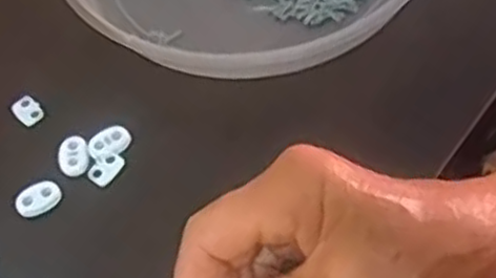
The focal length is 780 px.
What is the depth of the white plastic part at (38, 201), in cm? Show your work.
Endpoints: (15, 210), (60, 188)
Actual size: about 2.5 cm
Size in pixels = sqrt((60 - 15)^2 + (210 - 188)^2) = 50 px
Distance from the camera = focal length * actual size / size in pixels = 780 * 2.5 / 50 = 39.0 cm
